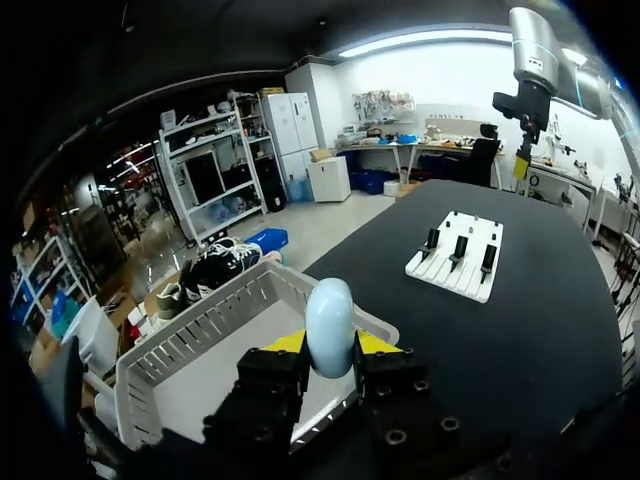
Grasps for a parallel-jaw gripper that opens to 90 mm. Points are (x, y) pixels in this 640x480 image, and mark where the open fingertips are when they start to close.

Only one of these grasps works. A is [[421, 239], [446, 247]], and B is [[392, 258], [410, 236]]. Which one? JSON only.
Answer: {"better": "A", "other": "misses"}

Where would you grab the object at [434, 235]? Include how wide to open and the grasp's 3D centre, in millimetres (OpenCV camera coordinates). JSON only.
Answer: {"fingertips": [[420, 244], [440, 251]], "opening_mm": 47, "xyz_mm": [185, -8, 380]}

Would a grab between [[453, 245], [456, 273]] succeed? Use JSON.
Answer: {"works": true}

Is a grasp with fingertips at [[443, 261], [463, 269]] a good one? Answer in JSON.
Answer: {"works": true}

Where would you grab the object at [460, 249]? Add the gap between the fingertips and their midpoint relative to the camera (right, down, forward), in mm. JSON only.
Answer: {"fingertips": [[447, 252], [469, 259]], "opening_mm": 46, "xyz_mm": [228, 8, 341]}

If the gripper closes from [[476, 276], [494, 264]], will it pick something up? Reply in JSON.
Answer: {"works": false, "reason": "finger_hits_object"}

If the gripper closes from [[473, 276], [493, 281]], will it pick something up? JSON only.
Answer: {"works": true}

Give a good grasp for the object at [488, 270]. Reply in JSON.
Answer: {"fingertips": [[475, 265], [496, 271]]}

